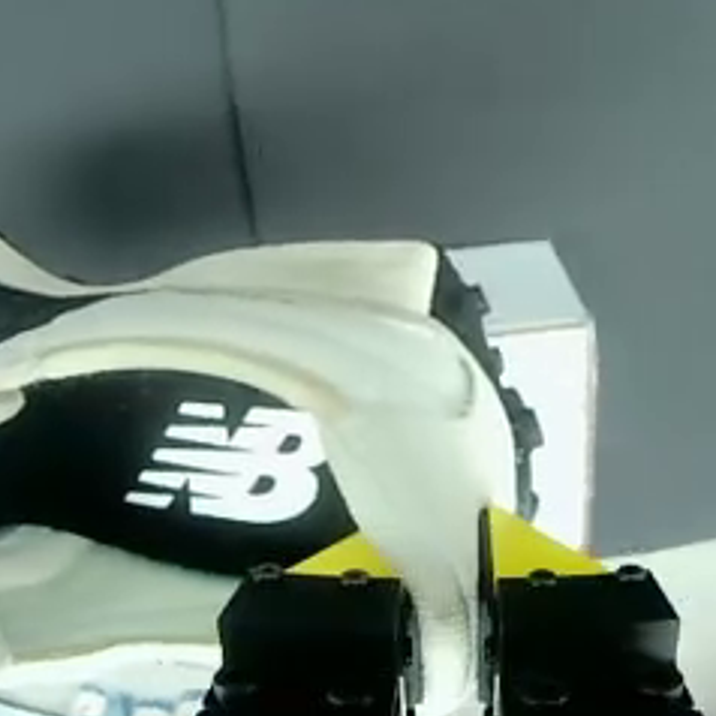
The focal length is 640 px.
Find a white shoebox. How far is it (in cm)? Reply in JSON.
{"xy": [533, 323], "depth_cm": 29.6}
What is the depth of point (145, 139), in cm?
34.7
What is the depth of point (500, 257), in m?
0.37
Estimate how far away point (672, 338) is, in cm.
41.9
